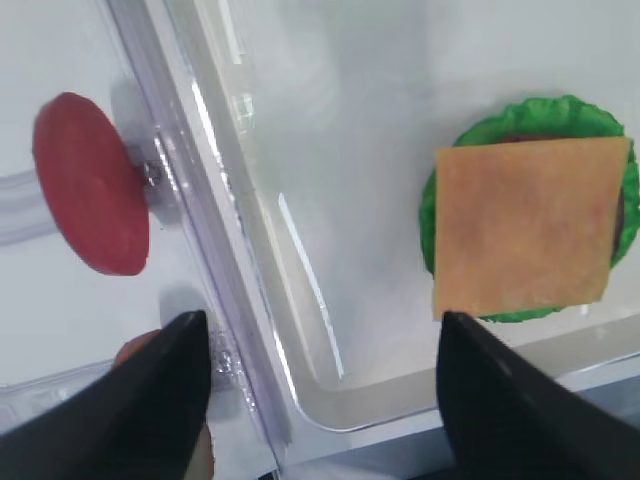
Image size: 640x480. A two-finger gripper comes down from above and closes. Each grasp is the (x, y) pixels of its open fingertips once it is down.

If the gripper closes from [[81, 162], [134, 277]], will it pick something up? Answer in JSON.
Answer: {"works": false, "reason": "finger_hits_object"}

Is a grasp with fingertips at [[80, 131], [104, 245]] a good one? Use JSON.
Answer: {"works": false, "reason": "too_narrow"}

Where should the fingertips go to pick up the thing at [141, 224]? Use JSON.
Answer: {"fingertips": [[39, 211], [147, 169]]}

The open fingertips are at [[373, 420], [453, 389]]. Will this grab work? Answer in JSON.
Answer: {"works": false, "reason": "finger_hits_object"}

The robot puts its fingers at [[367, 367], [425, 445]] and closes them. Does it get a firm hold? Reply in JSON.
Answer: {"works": true}

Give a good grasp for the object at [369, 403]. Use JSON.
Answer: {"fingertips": [[379, 358], [389, 463]]}

